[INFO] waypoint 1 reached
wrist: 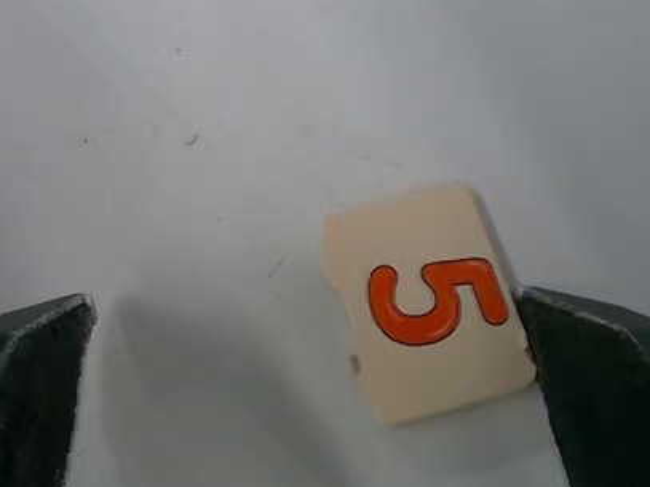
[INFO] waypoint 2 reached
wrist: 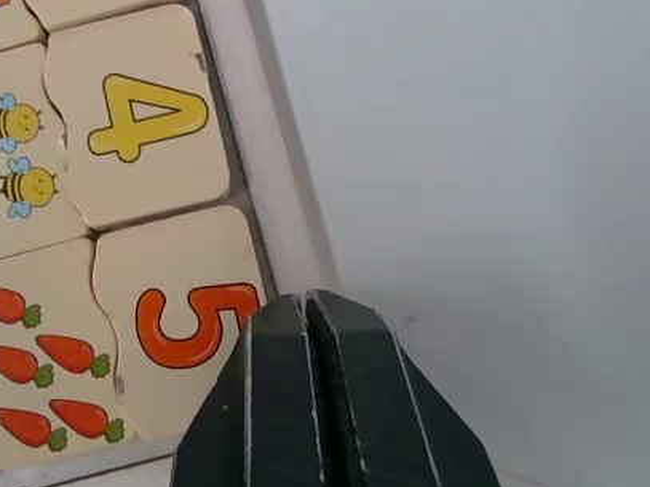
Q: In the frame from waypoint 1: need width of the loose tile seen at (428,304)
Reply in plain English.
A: Best guess: 28mm.
